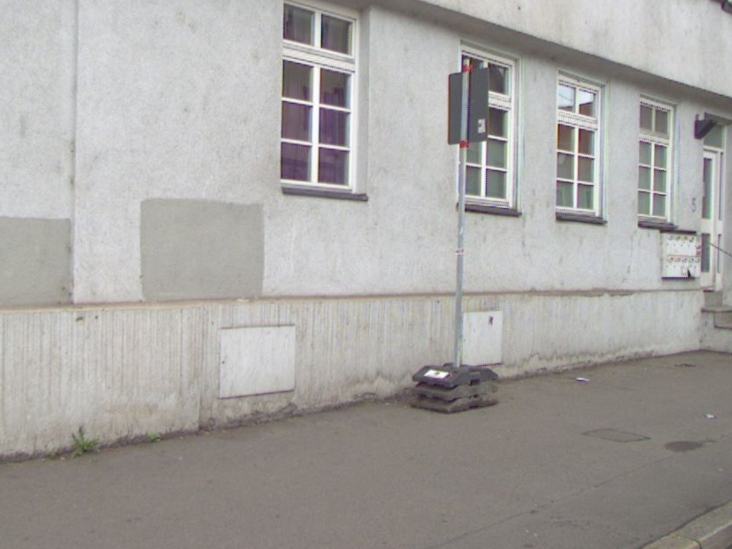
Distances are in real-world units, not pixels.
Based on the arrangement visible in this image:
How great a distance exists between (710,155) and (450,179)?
7.30 metres

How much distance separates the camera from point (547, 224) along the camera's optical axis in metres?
10.5

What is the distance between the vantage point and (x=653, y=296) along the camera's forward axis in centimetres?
1233

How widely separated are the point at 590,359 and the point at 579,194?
1924 millimetres

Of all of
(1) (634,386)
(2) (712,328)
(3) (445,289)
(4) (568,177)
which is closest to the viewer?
(3) (445,289)

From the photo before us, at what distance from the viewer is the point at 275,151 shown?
724 cm

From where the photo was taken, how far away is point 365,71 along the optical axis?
8.13m

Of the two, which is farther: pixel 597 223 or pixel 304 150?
pixel 597 223

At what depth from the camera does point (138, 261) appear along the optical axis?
243 inches

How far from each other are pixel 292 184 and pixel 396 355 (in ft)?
6.19

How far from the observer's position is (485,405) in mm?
8009

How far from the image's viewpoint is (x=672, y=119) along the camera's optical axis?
13.1 m

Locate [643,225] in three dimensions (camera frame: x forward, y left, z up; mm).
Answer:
(12235, -3524, 624)

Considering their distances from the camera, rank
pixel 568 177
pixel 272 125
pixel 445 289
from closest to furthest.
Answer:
pixel 272 125 → pixel 445 289 → pixel 568 177

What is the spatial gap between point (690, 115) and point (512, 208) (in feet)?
15.5

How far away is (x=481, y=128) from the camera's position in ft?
31.6

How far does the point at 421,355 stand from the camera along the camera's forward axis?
8596 millimetres

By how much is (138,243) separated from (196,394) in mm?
1177

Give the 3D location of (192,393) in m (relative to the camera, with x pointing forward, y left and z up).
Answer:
(6.40, 1.29, -0.85)

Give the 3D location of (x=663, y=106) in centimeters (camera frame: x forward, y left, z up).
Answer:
(1288, -397, 221)

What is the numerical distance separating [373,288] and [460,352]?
137cm

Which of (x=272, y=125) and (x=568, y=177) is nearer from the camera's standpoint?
(x=272, y=125)

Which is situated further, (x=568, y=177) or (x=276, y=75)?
(x=568, y=177)
